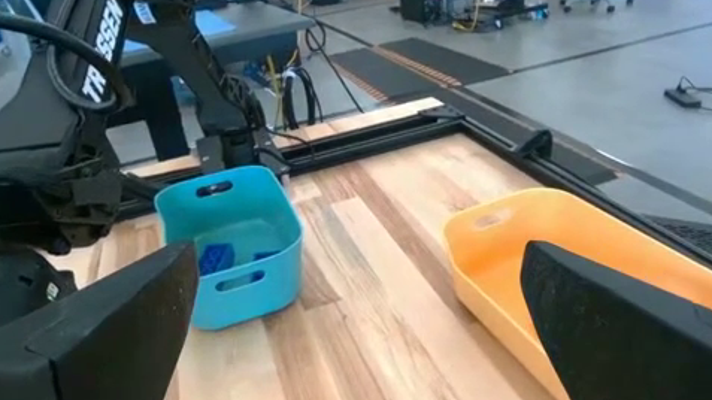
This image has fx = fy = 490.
From the spot at pixel 405,211, how far is the spot at pixel 414,136 (inches)? Digits only.
=> 8.1
camera to the spot at pixel 414,136 distance pls
I need it in inches. Digits only.
=> 32.0
How far away does the spot at pixel 684,290 sit from the point where this was shot (inches)? Digits only.
=> 15.9
Could you check if the spot at pixel 138,85 is closer to the camera than 20 inches?
=> no
Depth ordering question: the spot at pixel 442,26 in front of the spot at pixel 638,190 relative to the camera?
=> no
I'd like to know the distance between the spot at pixel 442,26 and the spot at pixel 684,290. I need it in inches. Digits only.
=> 200.5
What is the depth value of the spot at pixel 200,123 (inches)? Digits only.
=> 25.4
